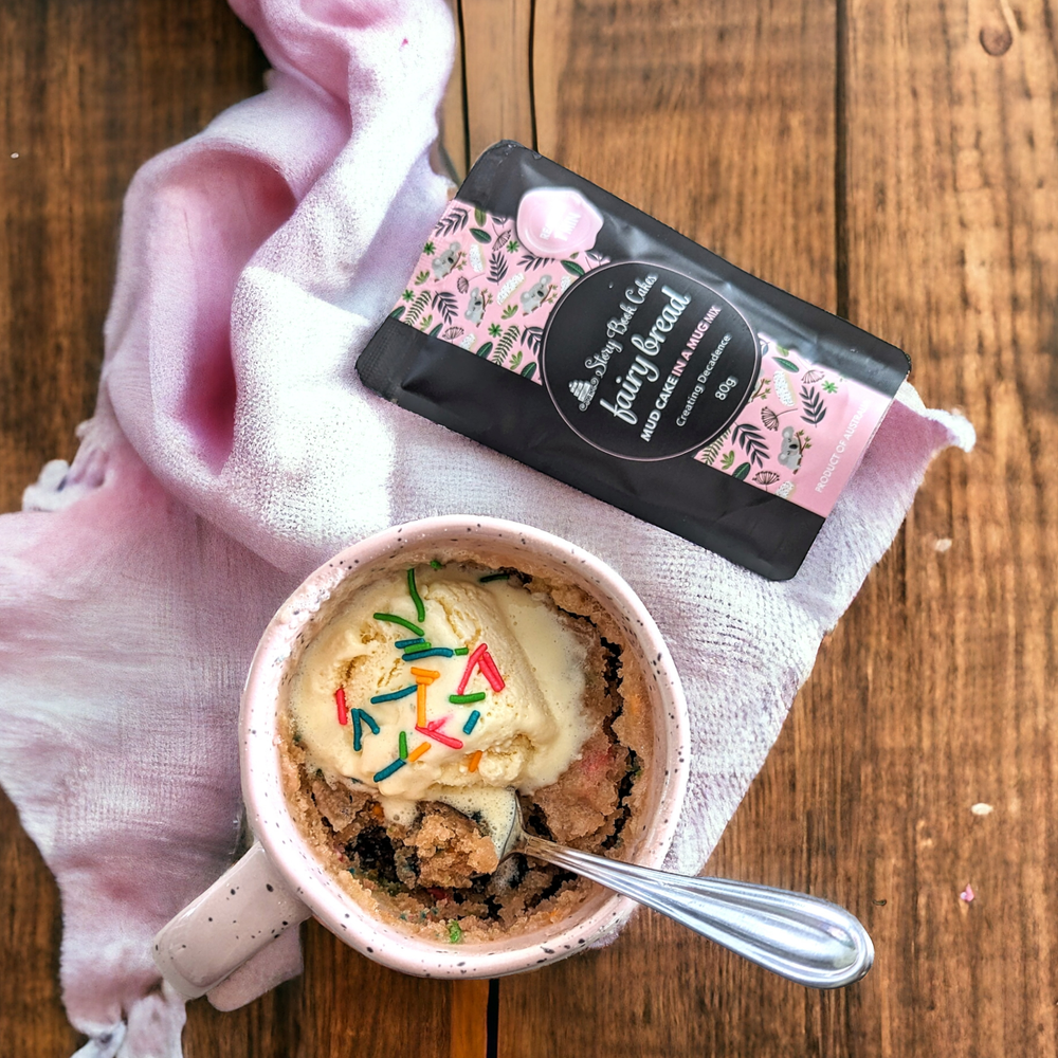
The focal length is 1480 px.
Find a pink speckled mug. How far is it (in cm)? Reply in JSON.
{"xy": [290, 859], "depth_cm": 32.2}
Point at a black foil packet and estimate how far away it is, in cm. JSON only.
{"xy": [632, 361], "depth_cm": 37.6}
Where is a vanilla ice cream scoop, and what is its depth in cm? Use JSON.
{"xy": [442, 688], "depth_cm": 34.3}
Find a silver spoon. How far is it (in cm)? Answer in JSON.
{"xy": [704, 904], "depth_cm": 32.2}
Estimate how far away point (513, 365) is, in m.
0.378
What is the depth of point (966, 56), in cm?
39.9
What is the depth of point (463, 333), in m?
0.378
